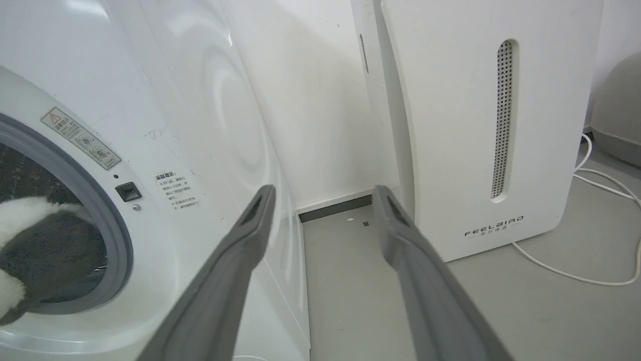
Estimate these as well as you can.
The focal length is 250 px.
distance from the spot at 360,148 to the white appliance located at 475,126 is roughly 42.3 centimeters
Of the spot at 82,51 and the white appliance located at 475,126, the camera is farther from the white appliance located at 475,126.
The camera sees the spot at 524,107 at a depth of 42.7 centimeters.
The distance from the camera to the spot at 548,223 is 58.4 centimeters.
Seen from the camera, the spot at 203,94 lies at a depth of 34.6 centimeters.
Weighing the spot at 569,27 against the spot at 360,148 for camera distance, the nearer is the spot at 569,27.
In camera coordinates, the spot at 225,102 has a depth of 42.8 centimeters.
The estimated distance from the spot at 225,102 to the spot at 82,51 is 22.6 centimeters.
